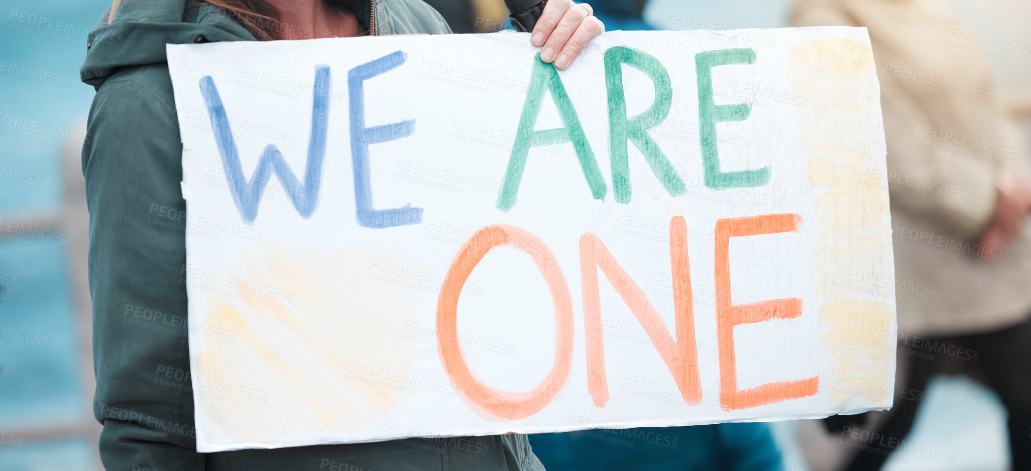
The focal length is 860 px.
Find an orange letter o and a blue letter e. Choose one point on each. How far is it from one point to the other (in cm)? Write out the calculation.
Orange letter o: at (449, 326), depth ≈ 85.1 cm
Blue letter e: at (374, 137), depth ≈ 85.1 cm
Offset in the image plane ≈ 20.2 cm
Depth offset = 85.1 − 85.1 = 0.0 cm
Total distance = √(offset in the image plane² + depth offset²) = √(20.2² + 0.0²) = 20.2 cm
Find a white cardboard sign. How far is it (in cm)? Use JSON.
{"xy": [534, 234], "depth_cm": 86.2}
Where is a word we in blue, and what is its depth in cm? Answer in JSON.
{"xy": [315, 150], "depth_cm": 84.4}
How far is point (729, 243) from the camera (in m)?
0.88
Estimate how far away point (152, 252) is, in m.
0.79
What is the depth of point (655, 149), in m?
0.88
